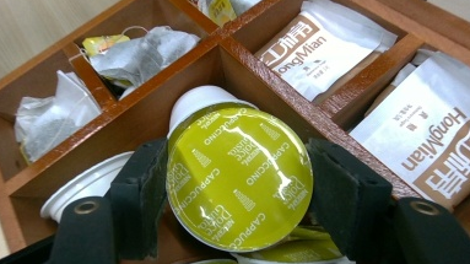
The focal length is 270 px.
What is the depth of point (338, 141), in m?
0.099
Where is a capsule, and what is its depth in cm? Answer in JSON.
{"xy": [238, 178], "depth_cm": 8.4}
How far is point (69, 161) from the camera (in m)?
0.123
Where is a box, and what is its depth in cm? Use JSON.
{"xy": [260, 70], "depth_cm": 11.9}
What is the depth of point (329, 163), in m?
0.076
